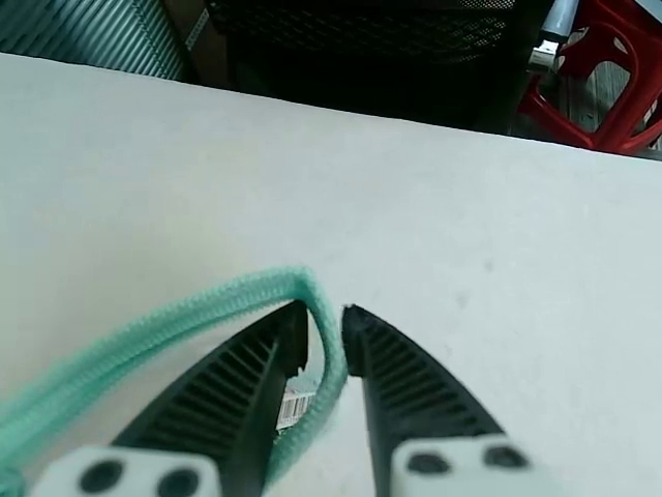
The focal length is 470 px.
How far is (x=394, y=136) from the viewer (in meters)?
0.314

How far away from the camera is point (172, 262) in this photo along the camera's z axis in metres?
0.299

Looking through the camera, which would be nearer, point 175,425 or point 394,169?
point 175,425

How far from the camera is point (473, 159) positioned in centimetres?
30.6

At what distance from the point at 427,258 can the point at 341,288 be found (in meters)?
0.057

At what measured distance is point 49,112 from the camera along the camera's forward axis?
13.02 inches

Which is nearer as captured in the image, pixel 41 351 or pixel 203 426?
pixel 203 426

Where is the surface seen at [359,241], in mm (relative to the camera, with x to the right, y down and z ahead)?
(22, 0, 298)

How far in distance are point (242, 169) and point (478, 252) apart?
0.162 metres

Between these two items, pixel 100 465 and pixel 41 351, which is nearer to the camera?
pixel 100 465

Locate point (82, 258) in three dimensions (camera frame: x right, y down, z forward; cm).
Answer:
(-15.6, 1.1, 30.3)

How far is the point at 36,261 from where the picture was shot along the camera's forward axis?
30.4cm

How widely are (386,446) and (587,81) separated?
1436mm

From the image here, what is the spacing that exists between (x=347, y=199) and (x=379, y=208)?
0.022 m

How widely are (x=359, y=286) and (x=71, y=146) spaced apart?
0.717ft

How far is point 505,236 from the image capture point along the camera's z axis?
29.3cm

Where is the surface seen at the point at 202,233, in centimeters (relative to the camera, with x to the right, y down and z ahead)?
(-8.0, -0.5, 30.4)

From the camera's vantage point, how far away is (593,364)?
0.274m

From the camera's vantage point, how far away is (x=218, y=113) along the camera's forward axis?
32.6 cm

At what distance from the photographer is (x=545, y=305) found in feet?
0.929
